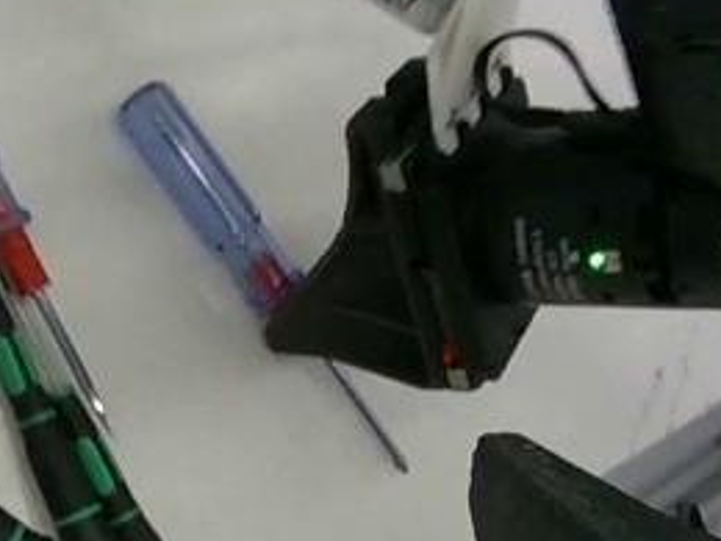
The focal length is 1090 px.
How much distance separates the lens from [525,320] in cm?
36.3

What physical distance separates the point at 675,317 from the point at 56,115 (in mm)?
379

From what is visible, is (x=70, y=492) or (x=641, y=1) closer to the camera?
(x=641, y=1)

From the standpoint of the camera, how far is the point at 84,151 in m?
0.390

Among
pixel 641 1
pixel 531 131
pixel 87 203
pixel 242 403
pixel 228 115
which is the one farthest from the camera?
pixel 228 115

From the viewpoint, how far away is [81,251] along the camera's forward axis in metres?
0.379

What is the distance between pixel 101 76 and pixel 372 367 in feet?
0.488

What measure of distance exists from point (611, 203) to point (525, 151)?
2.9 cm

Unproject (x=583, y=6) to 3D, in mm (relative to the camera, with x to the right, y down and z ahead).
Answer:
(120, -144, 633)

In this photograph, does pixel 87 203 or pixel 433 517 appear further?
pixel 433 517

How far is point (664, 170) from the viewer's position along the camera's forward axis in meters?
0.306

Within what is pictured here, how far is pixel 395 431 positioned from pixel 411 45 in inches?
7.34

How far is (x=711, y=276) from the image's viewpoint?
310 mm

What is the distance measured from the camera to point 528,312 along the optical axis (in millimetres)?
360

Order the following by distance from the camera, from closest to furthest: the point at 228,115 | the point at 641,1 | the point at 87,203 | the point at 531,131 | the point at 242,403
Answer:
the point at 641,1 < the point at 531,131 < the point at 87,203 < the point at 242,403 < the point at 228,115

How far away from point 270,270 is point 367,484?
101 mm

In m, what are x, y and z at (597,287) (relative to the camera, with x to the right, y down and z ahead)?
(0.067, 0.005, 0.328)

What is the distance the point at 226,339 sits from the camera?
0.414 m

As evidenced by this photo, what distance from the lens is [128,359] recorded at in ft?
1.255

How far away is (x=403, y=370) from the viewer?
1.293 feet

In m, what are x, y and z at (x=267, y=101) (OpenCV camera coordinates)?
(-0.040, -0.070, 0.458)

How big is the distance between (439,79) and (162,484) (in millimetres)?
172

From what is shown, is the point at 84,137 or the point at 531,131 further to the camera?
the point at 84,137
